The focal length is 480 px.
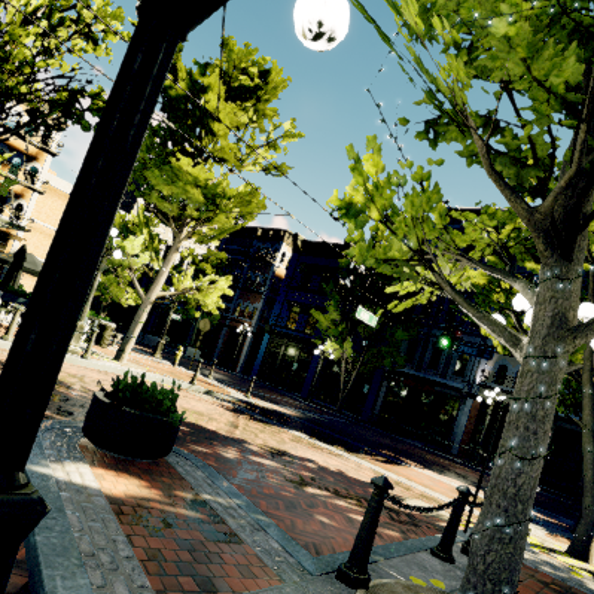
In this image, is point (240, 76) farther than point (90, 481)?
Yes

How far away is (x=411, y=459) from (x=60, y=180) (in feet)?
99.9

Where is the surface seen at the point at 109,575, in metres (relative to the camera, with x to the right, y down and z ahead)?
(-1.09, 1.63, 2.66)

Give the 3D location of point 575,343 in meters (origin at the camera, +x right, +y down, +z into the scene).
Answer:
(1.98, 0.34, 3.35)

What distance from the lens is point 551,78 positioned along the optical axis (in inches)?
105

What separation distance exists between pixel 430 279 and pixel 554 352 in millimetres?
2048

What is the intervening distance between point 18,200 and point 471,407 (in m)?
29.7

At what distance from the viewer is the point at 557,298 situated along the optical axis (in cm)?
350

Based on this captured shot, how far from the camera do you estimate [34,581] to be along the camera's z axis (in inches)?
98.9

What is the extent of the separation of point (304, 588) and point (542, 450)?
198 centimetres

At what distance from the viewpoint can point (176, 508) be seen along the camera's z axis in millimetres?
4117

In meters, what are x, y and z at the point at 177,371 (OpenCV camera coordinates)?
(-4.77, 3.08, 19.00)

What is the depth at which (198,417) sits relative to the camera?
33.5 feet

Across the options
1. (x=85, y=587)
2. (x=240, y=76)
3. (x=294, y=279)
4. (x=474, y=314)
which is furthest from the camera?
(x=294, y=279)

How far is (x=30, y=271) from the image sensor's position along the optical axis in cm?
1778

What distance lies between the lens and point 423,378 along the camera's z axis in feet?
88.9

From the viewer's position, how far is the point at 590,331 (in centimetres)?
327

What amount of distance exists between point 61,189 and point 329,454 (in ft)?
102

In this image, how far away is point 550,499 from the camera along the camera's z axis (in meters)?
18.0

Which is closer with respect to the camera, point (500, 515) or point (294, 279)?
point (500, 515)

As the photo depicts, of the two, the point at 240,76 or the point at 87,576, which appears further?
the point at 240,76

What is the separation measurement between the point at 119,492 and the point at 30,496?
3.00 meters

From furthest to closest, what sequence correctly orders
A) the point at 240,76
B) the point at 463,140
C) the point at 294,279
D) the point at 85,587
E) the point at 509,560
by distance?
the point at 294,279, the point at 240,76, the point at 463,140, the point at 509,560, the point at 85,587
